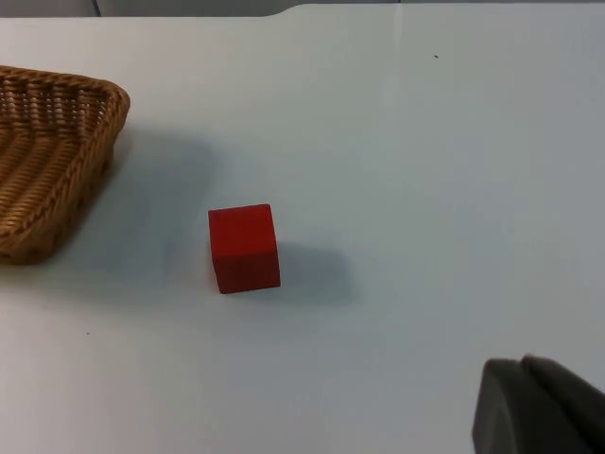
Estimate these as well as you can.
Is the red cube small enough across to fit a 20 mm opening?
No.

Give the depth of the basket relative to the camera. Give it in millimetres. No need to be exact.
The basket sits about 555 mm away.

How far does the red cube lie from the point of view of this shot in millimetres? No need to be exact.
Somewhere near 435 mm.

